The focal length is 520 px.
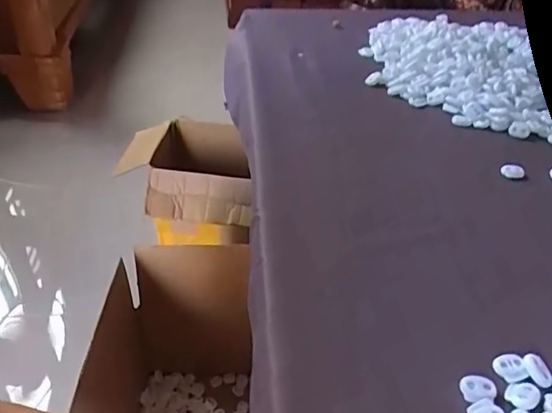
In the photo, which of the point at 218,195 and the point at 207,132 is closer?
the point at 218,195

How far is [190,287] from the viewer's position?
32.70 inches

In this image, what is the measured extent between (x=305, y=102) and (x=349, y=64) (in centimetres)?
14.6

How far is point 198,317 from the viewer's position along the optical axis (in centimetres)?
87.7

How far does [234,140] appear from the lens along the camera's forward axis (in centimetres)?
120.1

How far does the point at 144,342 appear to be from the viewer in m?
0.88

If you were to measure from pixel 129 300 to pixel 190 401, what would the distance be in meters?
0.21

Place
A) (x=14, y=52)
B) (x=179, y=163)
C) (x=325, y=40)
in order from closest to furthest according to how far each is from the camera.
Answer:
(x=325, y=40)
(x=179, y=163)
(x=14, y=52)

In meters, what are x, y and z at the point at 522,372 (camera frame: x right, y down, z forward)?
(0.165, 0.111, 0.350)

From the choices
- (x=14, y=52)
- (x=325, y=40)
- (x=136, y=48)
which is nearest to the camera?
(x=325, y=40)

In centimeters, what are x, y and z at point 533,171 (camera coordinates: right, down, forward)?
(27.0, -3.7, 54.6)

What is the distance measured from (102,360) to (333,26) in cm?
68.1

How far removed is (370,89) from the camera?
69.1 centimetres

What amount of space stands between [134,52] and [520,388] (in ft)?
7.50

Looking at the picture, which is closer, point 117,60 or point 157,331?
point 157,331

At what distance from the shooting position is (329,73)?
0.73 m

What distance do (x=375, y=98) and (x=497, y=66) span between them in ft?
0.56

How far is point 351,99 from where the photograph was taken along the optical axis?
26.40 inches

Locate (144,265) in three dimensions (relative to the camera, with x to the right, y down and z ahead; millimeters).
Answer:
(-196, 88, 776)

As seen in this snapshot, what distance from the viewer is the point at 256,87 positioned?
676 mm

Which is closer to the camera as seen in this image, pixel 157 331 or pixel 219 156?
pixel 157 331

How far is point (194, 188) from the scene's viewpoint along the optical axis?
3.499 ft

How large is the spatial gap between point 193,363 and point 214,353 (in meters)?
0.04
